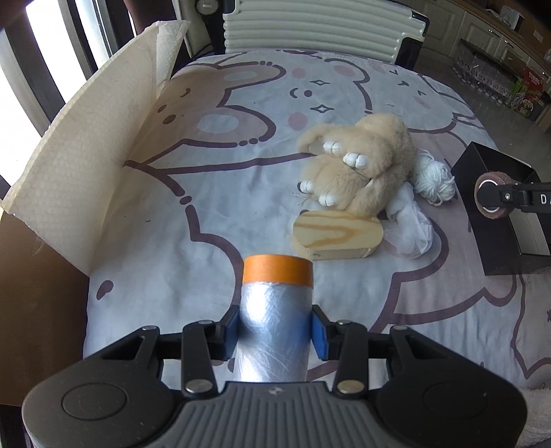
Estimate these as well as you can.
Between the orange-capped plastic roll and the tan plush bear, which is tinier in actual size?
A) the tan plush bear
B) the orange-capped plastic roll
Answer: B) the orange-capped plastic roll
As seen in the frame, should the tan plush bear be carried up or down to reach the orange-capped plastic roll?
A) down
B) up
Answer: A) down
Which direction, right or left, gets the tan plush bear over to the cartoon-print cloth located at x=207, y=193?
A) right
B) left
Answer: B) left
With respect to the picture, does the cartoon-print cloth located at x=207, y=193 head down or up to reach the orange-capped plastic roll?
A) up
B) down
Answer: B) down
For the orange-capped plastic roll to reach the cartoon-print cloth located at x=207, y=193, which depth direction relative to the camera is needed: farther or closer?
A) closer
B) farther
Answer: B) farther
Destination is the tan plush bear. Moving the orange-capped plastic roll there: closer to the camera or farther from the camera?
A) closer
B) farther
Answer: B) farther
